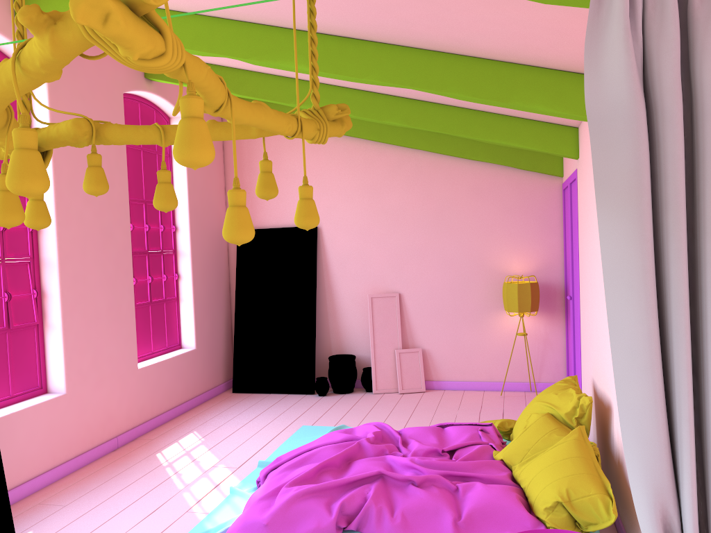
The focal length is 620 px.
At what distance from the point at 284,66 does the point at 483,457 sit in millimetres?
3180

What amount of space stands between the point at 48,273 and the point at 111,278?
0.74 metres

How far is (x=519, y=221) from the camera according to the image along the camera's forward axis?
7.68 metres

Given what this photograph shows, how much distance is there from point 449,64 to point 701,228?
272cm

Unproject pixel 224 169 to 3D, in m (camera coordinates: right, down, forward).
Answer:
(-1.83, -1.45, 8.61)

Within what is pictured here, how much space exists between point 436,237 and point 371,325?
1.41 meters

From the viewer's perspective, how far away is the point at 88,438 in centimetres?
572

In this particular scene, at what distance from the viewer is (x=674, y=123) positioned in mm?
1795

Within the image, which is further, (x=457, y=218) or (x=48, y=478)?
(x=457, y=218)

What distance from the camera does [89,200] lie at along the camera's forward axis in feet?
19.1

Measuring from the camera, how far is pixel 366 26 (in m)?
3.97

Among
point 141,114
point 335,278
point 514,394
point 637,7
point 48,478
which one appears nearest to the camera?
point 637,7

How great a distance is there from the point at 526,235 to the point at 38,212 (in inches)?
244

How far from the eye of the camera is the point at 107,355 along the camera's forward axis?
6029 millimetres

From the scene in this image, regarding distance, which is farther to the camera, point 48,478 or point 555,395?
point 48,478

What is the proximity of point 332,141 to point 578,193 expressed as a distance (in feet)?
11.6

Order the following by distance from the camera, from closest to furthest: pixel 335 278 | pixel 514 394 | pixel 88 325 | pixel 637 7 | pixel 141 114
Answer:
1. pixel 637 7
2. pixel 88 325
3. pixel 141 114
4. pixel 514 394
5. pixel 335 278

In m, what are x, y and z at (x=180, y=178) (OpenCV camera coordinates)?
(-2.16, -1.18, 7.63)

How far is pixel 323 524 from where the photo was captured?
11.9 ft

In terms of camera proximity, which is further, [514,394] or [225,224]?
[514,394]

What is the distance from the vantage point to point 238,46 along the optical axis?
454 cm

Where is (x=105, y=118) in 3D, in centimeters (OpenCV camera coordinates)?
(-247, -153, 608)

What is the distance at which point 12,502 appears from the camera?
481 cm
